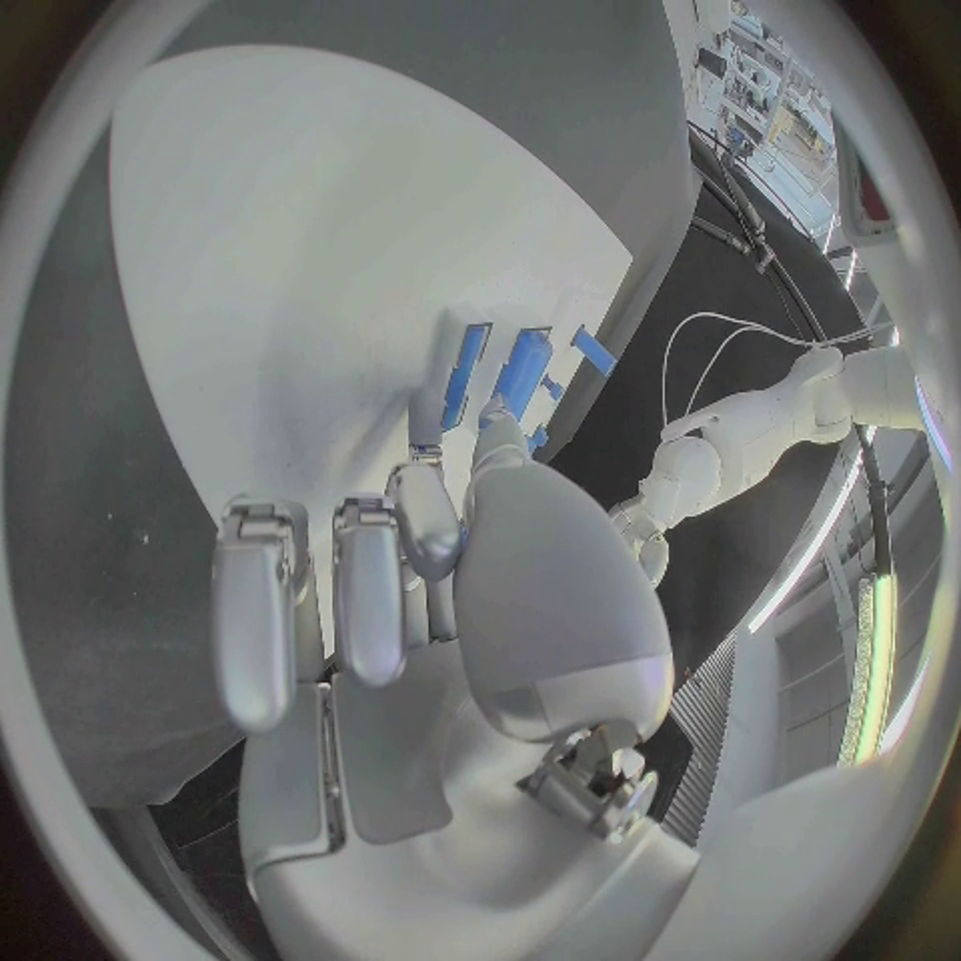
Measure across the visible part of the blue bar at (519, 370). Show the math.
True span ~ 2.0 cm
Edge pixels: (506, 364), (539, 379)
Apparent span = sqrt((539 - 506)**2 + (379 - 364)**2) = 36 px
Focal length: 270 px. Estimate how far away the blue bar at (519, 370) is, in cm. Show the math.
Depth = focal length * true span / apparent span = 270 * 2.0 / 36 = 15.0 cm
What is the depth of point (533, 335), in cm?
14.0
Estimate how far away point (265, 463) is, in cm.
8.6
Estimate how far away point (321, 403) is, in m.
0.092
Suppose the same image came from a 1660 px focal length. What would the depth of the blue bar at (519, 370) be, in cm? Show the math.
Depth = focal length * true span / apparent span = 1660 * 2.0 / 36 = 92.2 cm
